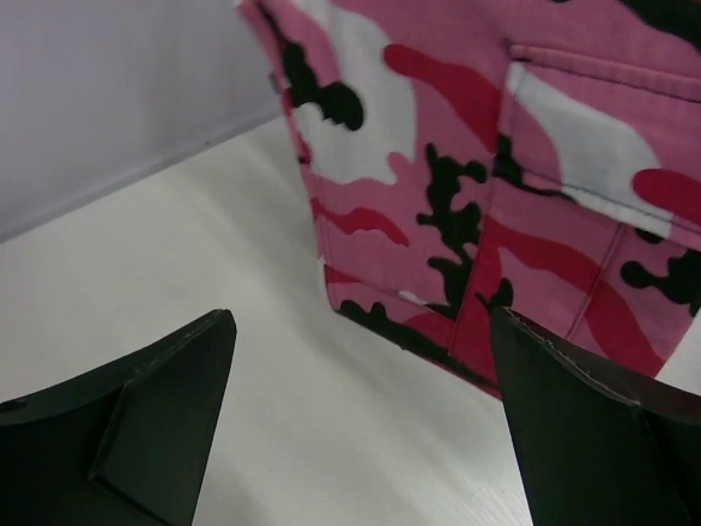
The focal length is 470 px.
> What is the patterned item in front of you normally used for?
Being worn as clothing
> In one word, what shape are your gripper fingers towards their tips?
Tapered
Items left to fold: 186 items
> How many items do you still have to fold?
I still have 186 items to fold.
> Tell me how far into the scene the point at (507,152) sits, measured from the camera. Report lengths in centimeters. Round it.
Around 24cm
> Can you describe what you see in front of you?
I see a pink, red, white and black camouflage-patterned fabric item, which looks like a garment, above a plain white surface. My two dark gripper fingers are at the lower left and lower right, and there is a pale grey wall or panel at the upper left.
